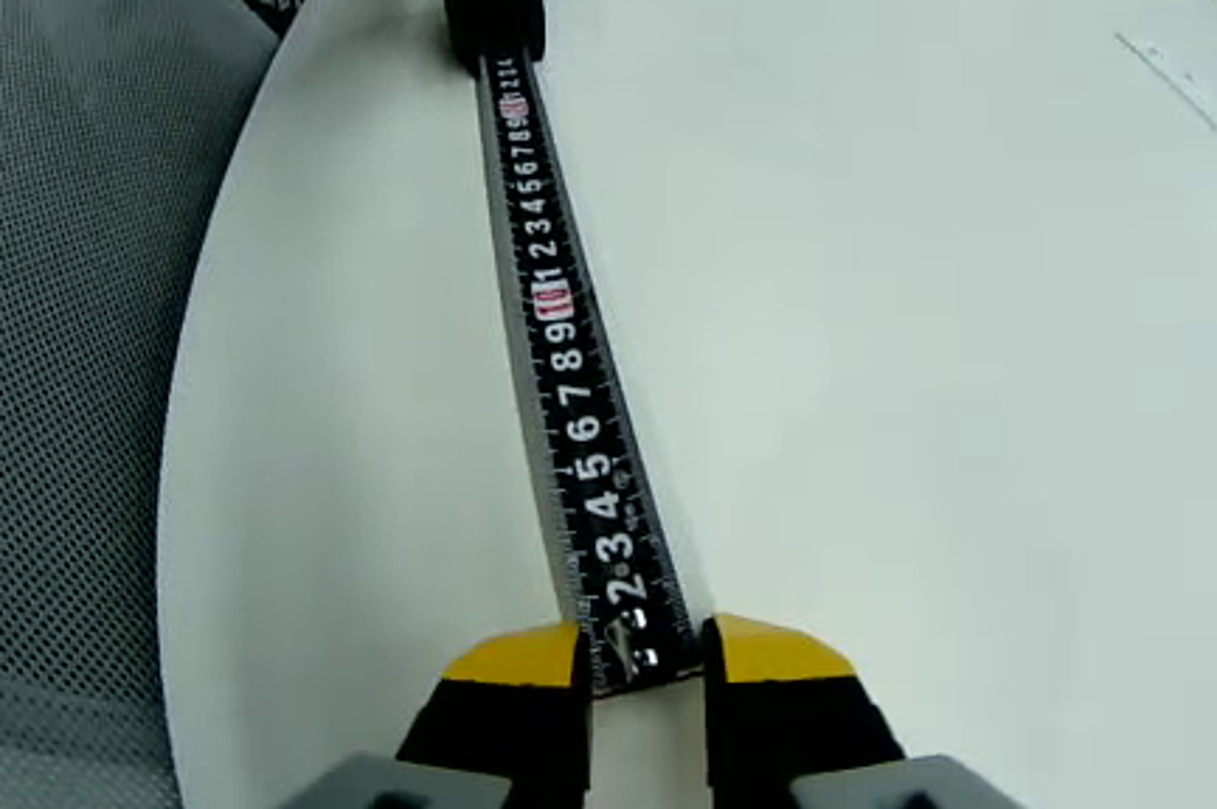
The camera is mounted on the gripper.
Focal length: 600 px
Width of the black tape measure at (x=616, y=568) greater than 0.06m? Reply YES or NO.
NO
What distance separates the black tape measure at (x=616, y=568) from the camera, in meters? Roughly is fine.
0.12m.
